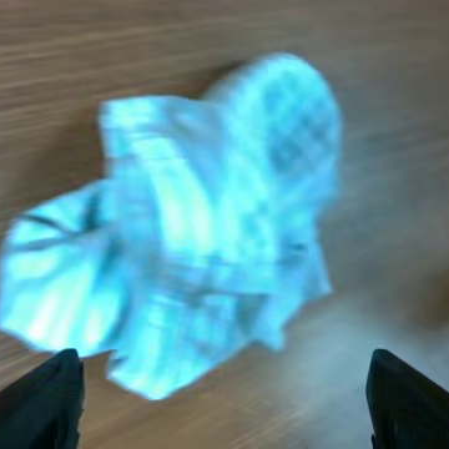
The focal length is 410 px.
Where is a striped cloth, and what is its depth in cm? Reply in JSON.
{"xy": [162, 268], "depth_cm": 16.1}
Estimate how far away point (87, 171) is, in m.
0.190
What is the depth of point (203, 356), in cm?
18.4
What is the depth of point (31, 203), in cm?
18.1
